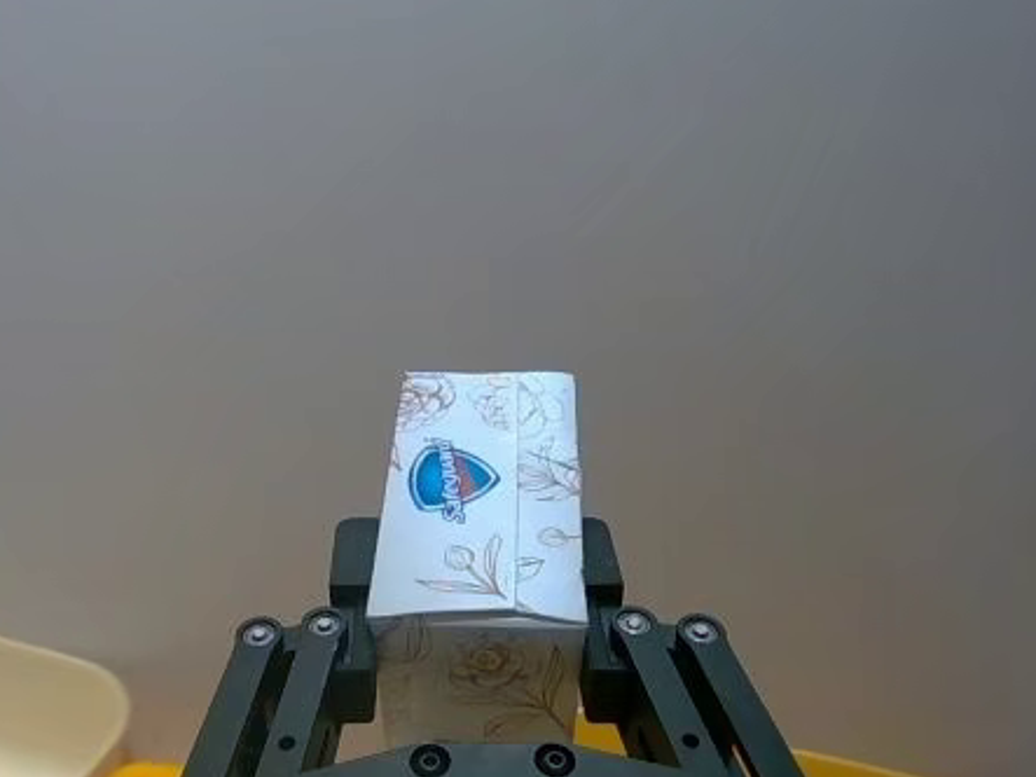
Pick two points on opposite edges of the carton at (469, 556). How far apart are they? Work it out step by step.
Physical size ≈ 3.4 cm
Opposite edges: (375, 560), (581, 552)
Apparent size = √((581 - 375)² + (560 - 552)²) = 206 px
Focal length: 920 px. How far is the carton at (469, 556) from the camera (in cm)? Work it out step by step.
Distance from the camera = focal length × physical size / apparent size = 920 × 3.4 / 206 = 15.2 cm
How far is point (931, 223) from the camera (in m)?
0.321
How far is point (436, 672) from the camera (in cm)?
15.3
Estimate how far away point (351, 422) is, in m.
0.403
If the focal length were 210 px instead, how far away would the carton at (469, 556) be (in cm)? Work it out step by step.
Distance from the camera = focal length × physical size / apparent size = 210 × 3.4 / 206 = 3.5 cm
